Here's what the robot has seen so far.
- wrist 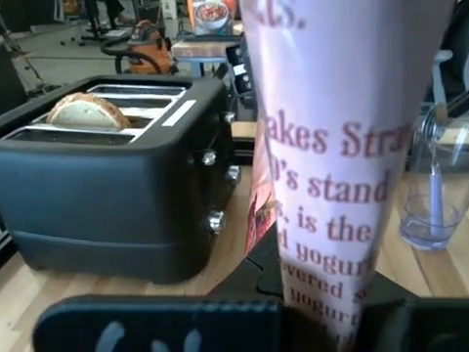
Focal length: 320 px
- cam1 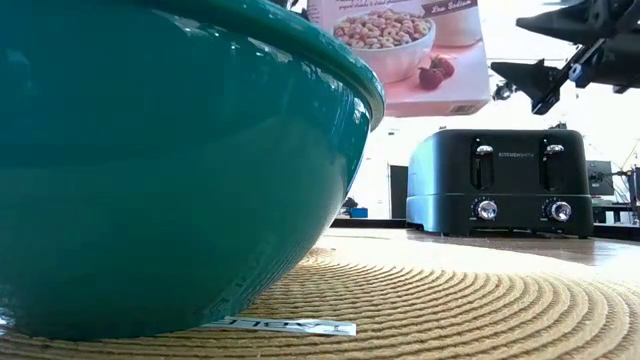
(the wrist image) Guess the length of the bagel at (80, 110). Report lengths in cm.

close to 8 cm

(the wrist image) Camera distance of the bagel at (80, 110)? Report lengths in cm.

I'd estimate 35 cm.

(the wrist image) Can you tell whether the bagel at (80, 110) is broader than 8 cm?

No

